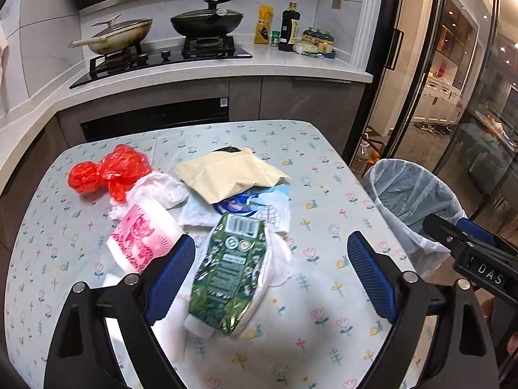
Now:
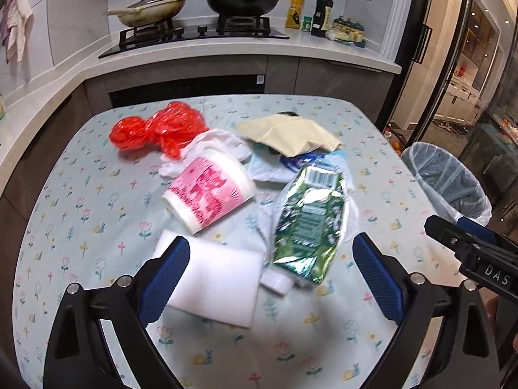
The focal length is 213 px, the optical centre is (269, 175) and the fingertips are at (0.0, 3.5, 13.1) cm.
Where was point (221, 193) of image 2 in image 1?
[150, 241]
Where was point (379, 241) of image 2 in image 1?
[321, 282]
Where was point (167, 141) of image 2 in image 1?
[114, 185]
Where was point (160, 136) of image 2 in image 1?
[108, 181]
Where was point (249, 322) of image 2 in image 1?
[179, 357]
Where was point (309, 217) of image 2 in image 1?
[229, 266]
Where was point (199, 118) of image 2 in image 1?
[144, 160]
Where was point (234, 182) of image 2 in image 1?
[162, 231]
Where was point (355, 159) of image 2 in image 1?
[302, 190]
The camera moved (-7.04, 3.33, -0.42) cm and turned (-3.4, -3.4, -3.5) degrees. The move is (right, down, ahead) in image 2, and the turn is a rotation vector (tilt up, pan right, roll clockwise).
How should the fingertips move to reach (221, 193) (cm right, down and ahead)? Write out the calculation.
Same point in image 1: (150, 241)
Lens distortion: too large to triangulate
Depth ≈ 20.9 cm
Right of the camera ≈ -4.9 cm
Down from the camera ≈ 1.8 cm
From the fingertips = (right, down, depth) − fingertips = (-4.9, 1.8, 20.9) − (0.0, 3.5, 13.1) = (-4.9, -1.7, 7.8) cm
Between the fingers? no
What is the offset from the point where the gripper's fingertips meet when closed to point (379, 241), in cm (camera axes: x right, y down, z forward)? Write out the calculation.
Same point in image 1: (321, 282)
Lens distortion: too large to triangulate
Depth ≈ 22.3 cm
Right of the camera ≈ 13.3 cm
Down from the camera ≈ 8.1 cm
From the fingertips = (right, down, depth) − fingertips = (13.3, 8.1, 22.3) − (0.0, 3.5, 13.1) = (13.3, 4.6, 9.2) cm
Between the fingers? no
